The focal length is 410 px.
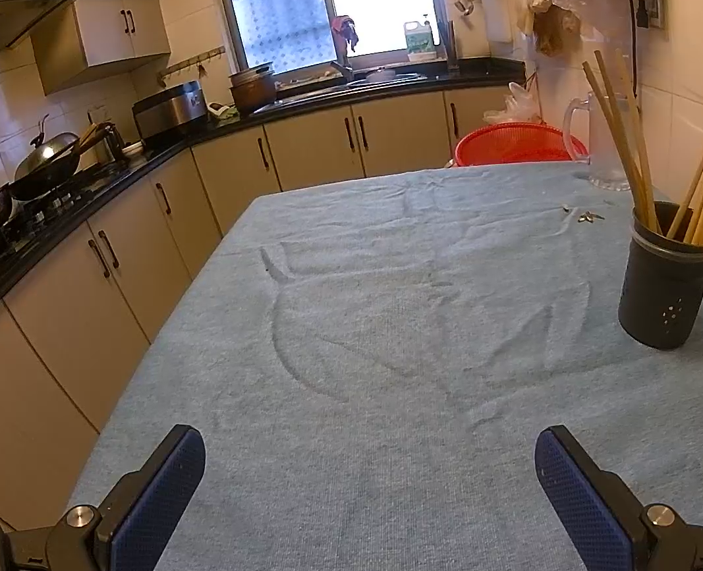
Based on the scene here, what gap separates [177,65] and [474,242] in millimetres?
2186

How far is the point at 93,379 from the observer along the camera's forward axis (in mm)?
944

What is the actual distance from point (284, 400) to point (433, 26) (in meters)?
2.092

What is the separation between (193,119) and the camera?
5.202 feet

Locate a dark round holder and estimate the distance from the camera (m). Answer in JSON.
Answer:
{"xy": [668, 286], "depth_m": 0.233}

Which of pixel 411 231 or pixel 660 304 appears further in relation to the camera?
pixel 411 231

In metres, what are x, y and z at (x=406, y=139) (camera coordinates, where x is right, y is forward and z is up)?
(0.218, 1.552, 0.591)

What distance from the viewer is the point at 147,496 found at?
7.2 cm

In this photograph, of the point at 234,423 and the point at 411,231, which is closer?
the point at 234,423

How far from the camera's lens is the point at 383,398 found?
11.33 inches

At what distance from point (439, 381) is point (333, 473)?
0.344 feet

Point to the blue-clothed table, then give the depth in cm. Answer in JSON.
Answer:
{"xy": [375, 402], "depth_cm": 28.7}

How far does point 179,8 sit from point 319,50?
0.851m

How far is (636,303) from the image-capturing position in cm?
26.7

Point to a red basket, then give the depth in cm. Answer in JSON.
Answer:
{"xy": [520, 145], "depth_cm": 102.4}

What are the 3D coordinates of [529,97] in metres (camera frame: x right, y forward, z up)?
(0.599, 1.188, 0.656)

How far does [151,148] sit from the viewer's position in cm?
162.2

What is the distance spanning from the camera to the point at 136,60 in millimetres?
1607

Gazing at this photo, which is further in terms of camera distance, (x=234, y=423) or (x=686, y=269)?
(x=234, y=423)

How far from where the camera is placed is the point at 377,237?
509mm

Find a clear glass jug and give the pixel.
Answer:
[599, 138]
